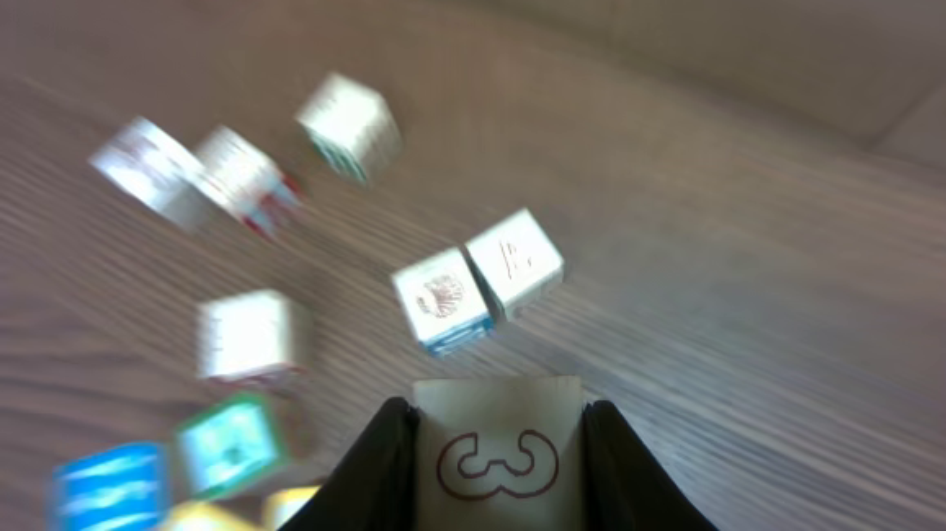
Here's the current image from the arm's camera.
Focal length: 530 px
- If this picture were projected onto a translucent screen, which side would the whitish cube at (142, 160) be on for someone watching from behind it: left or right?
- Right.
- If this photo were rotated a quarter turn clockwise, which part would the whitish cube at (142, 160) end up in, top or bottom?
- Top.
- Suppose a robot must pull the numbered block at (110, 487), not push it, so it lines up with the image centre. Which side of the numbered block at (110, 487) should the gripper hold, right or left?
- Right.
